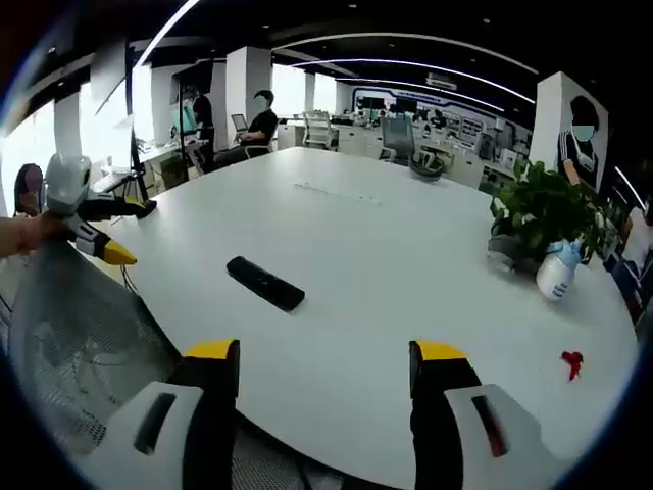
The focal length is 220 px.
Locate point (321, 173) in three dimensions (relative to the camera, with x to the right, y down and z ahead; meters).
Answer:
(-0.012, -0.290, 0.839)

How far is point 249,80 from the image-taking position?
9.931 ft

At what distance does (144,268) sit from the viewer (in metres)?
0.34

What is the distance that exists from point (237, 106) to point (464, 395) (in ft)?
14.98

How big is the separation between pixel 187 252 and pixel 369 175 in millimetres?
734

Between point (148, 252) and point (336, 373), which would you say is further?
point (148, 252)

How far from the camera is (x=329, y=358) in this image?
9.53 inches

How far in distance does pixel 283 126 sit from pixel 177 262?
10.941 feet

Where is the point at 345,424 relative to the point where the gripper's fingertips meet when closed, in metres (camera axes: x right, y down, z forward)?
(0.011, 0.138, 0.044)

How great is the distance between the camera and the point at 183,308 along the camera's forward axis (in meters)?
0.28

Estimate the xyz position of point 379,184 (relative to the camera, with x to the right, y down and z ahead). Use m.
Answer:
(0.201, -0.225, 0.763)

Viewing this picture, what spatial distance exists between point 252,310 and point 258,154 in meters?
2.17

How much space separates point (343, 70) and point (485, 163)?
16.546ft

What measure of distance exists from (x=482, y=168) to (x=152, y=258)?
285.3cm

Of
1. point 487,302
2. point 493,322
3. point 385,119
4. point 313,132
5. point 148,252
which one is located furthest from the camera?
point 313,132

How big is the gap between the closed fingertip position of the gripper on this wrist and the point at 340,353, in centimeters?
14.7

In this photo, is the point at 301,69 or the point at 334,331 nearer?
the point at 334,331

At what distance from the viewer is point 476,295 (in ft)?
1.07

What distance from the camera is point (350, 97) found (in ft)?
16.79

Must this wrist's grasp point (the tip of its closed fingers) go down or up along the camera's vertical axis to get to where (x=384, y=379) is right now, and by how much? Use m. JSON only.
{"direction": "down", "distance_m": 0.108}

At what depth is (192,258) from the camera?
38.2 cm

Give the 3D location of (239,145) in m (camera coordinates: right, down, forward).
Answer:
(-0.955, -1.106, 2.085)

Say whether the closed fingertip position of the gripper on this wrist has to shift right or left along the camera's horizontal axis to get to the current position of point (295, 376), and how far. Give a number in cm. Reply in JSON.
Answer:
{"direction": "left", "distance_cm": 4.6}

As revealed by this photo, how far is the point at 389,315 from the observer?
299 mm

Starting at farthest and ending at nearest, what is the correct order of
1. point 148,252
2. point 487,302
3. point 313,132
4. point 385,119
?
1. point 313,132
2. point 385,119
3. point 148,252
4. point 487,302

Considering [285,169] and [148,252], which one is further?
[285,169]

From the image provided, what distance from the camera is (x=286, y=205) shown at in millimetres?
579
